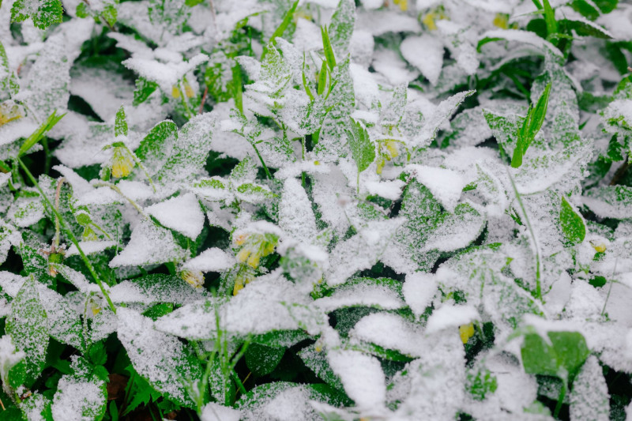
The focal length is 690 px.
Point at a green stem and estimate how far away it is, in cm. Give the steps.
Pixel: (69, 235)
Endpoints: (19, 158), (115, 313)
Apparent size = √((115 − 19)² + (313 − 158)²) = 182 px
Actual size ≈ 9.8 cm
Distance from the camera = focal length × actual size / apparent size = 690 × 9.8 / 182 = 37.2 cm
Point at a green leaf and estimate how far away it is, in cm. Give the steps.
Pixel: (29, 330)
Endpoints: (28, 276), (32, 383)
Apparent size = √((32 − 28)² + (383 − 276)²) = 107 px
Actual size ≈ 6.1 cm
Distance from the camera = focal length × actual size / apparent size = 690 × 6.1 / 107 = 39.3 cm
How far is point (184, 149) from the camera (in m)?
0.429
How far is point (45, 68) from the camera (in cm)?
49.0
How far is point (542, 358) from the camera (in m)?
0.337
